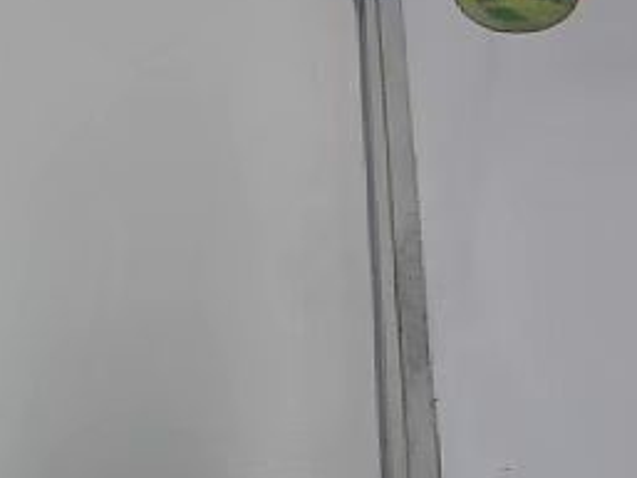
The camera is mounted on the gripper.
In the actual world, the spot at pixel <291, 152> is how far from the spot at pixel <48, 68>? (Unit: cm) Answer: 11.8 cm
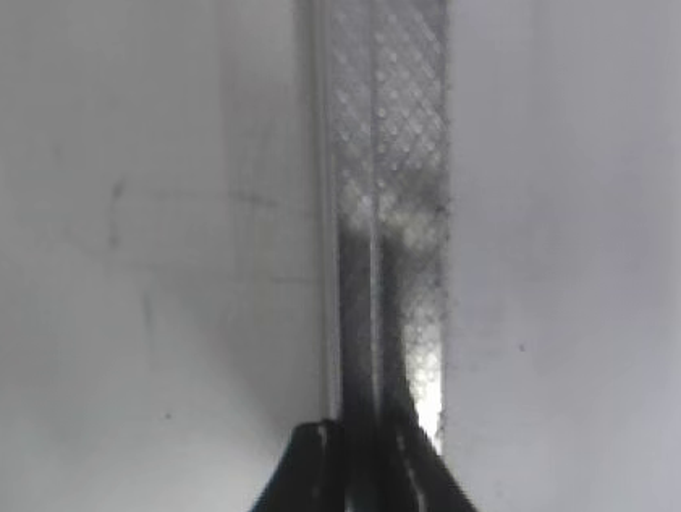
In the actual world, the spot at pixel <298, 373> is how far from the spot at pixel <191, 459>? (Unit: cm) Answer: 2.2 cm
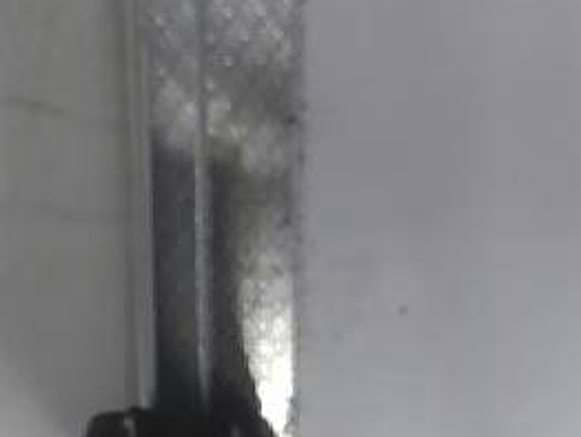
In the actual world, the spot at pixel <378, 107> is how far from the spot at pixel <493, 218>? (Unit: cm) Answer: 1.9 cm
